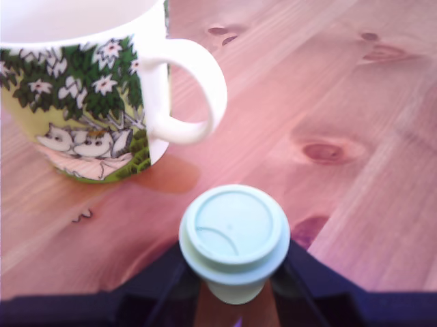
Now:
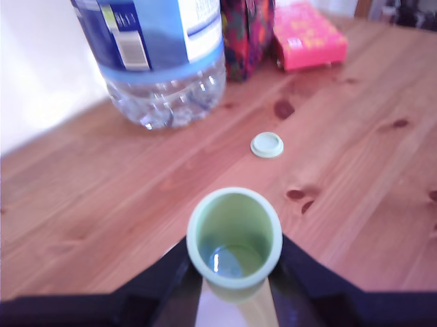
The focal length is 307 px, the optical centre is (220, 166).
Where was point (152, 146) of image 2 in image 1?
out of view
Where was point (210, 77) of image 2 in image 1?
out of view
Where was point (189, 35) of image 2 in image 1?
out of view
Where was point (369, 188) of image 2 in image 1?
[299, 28]
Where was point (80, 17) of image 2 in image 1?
out of view
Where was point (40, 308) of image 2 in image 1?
on the gripper
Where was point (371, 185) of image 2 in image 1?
[301, 27]
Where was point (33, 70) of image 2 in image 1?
out of view
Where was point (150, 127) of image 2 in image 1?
out of view
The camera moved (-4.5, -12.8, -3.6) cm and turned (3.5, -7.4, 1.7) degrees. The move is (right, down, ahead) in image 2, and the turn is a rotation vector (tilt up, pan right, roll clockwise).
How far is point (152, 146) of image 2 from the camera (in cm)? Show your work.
Same point in image 1: out of view, so can't triangulate
Depth ~ 37.3 cm
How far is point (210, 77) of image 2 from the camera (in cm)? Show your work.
Same point in image 1: out of view, so can't triangulate
Depth ~ 36.3 cm
